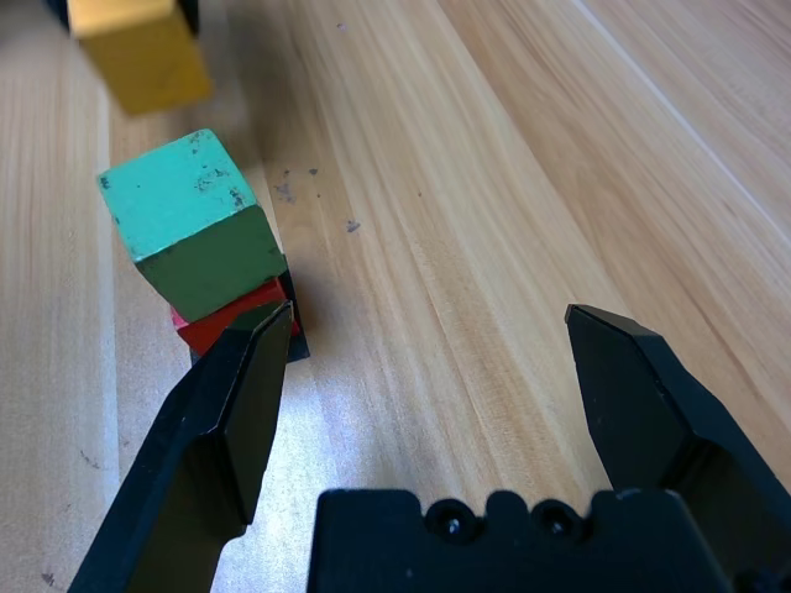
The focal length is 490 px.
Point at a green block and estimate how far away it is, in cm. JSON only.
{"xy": [188, 215], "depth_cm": 14.7}
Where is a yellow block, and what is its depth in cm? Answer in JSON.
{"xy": [139, 42], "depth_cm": 20.0}
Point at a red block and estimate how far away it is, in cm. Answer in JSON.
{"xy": [202, 332], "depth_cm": 17.8}
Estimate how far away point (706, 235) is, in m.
0.229
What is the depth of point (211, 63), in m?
0.315
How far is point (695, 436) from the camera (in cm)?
7.8
